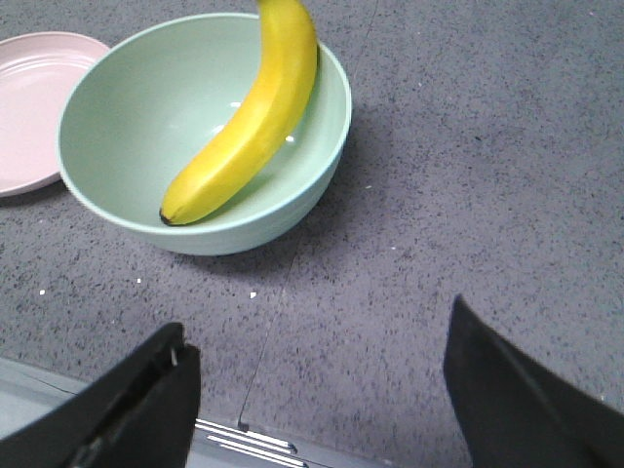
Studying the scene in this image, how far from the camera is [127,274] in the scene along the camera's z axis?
0.366 m

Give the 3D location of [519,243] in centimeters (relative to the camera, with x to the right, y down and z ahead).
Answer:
(15.8, 1.5, 36.2)

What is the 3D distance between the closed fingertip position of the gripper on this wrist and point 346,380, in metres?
0.214

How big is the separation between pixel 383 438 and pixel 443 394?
4.7cm

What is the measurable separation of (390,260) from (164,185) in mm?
189

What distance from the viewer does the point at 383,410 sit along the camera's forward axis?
305 mm

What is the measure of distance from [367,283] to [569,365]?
140 millimetres

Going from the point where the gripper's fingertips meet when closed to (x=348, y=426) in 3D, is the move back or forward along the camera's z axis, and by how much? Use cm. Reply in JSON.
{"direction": "forward", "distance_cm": 18.6}

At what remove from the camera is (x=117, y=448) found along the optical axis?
0.244 feet

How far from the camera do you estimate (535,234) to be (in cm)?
36.5

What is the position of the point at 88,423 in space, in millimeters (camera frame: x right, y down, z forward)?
(-33, 30, 73)

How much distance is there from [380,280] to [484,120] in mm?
184

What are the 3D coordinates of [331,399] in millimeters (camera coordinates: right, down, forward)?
(14, 114, 311)

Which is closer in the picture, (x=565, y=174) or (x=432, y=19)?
(x=565, y=174)

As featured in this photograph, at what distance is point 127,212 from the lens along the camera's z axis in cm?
33.3

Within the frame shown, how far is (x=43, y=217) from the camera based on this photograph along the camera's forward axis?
0.398 metres

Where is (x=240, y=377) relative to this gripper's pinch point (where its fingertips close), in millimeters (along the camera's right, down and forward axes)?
(-49, 72, 205)

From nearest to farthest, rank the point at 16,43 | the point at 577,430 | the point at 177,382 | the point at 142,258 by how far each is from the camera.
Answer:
the point at 577,430 < the point at 177,382 < the point at 142,258 < the point at 16,43

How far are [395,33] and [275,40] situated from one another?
21.5 centimetres

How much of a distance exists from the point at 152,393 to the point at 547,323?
12.18 inches

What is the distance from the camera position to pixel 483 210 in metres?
0.379

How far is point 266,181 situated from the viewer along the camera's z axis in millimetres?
393

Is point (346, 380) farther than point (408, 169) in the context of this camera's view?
No

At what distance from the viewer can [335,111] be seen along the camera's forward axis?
13.31 inches

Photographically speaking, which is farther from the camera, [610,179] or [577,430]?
[610,179]

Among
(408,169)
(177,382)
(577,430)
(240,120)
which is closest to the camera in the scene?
(577,430)

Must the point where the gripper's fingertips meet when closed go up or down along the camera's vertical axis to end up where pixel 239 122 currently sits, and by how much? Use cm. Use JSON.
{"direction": "up", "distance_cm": 10.5}
